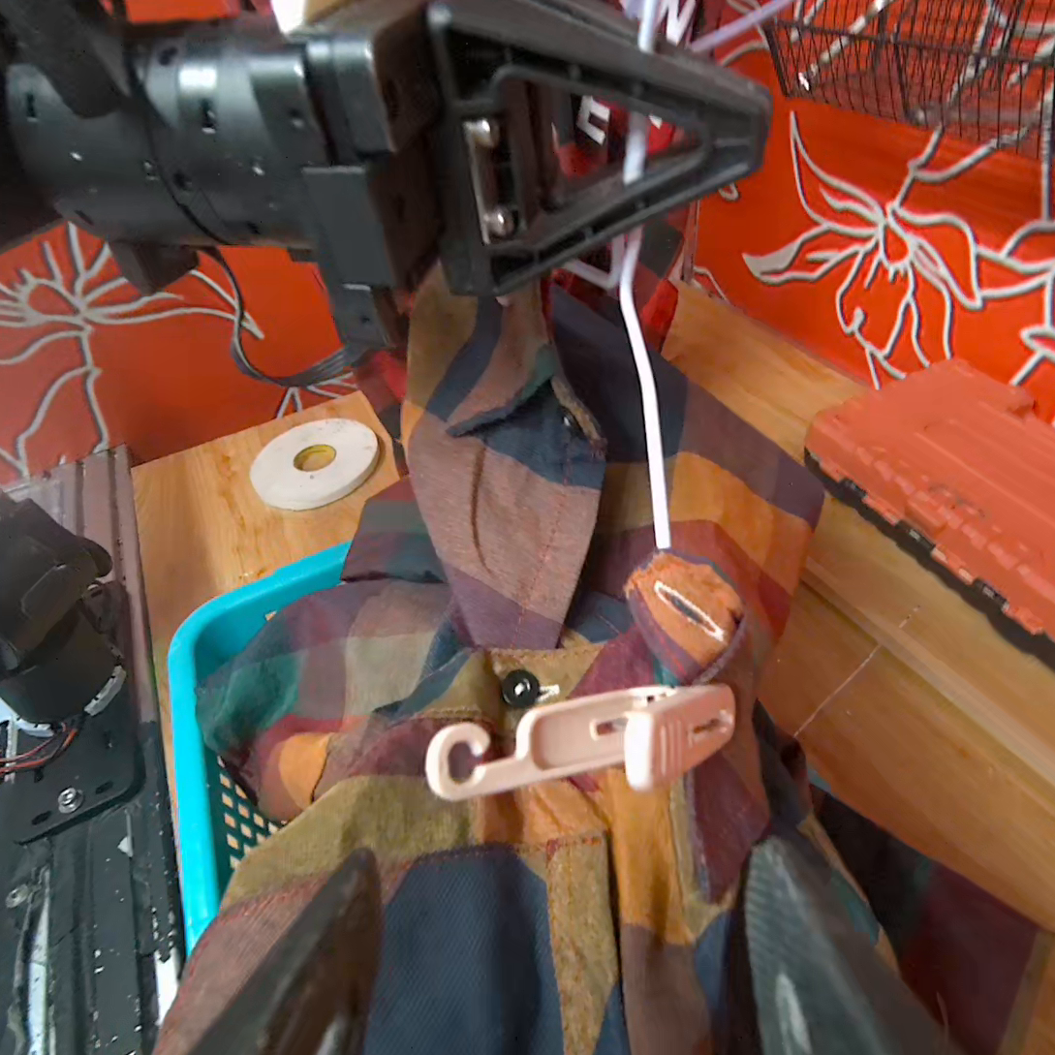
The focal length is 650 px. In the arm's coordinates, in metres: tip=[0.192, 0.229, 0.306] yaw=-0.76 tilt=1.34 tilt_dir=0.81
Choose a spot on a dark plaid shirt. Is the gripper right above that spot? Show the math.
Dark plaid shirt: pixel (496, 947)
Spot straight below the gripper: (580, 1038)
Gap right in the image ≈ -0.019 m
Gap up in the image ≈ 0.015 m
Image right, in the arm's axes = (cos(yaw), sin(yaw)) = (cos(-0.76), sin(-0.76)) = (0.725, -0.689)
Image up, in the arm's axes = (-sin(yaw), cos(yaw)) = (0.689, 0.725)
Move = gap right × image right + gap up × image up = -0.019 × (0.725, -0.689) + 0.015 × (0.689, 0.725) = (-0.003, 0.024) m
Target = tip + move = (0.192, 0.229) + (-0.003, 0.024) = (0.189, 0.253) m
Length of the move = √((-0.003)² + 0.024²) = 0.024 m
Lined up (within 0.02 m)? 0.024 ≥ 0.02, so no
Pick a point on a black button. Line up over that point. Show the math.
Black button: pixel (516, 689)
Spot straight below the gripper: (580, 1038)
Gap right in the image ≈ -0.021 m
Gap up in the image ≈ 0.092 m
Image right, in the arm's axes = (cos(yaw), sin(yaw)) = (cos(-0.76), sin(-0.76)) = (0.725, -0.689)
Image up, in the arm's axes = (-sin(yaw), cos(yaw)) = (0.689, 0.725)
Move = gap right × image right + gap up × image up = -0.021 × (0.725, -0.689) + 0.092 × (0.689, 0.725) = (0.048, 0.081) m
Target = tip + move = (0.192, 0.229) + (0.048, 0.081) = (0.240, 0.310) m
Length of the move = √(0.048² + 0.081²) = 0.094 m
Lined up to begin with (within 0.02 m)? 0.094 ≥ 0.02, so no
